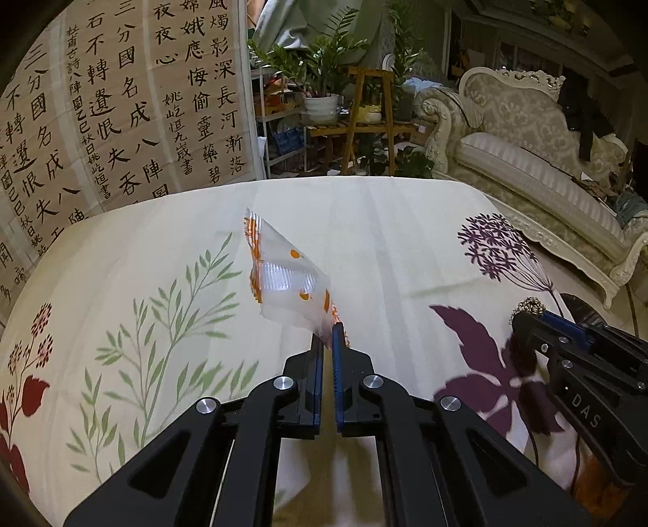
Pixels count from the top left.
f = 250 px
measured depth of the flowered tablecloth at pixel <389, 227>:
0.234 meters
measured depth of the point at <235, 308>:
0.172 meters
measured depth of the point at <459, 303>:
0.171 meters
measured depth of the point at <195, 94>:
0.564 meters
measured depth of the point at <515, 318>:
0.131 meters
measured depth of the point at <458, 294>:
0.177 meters
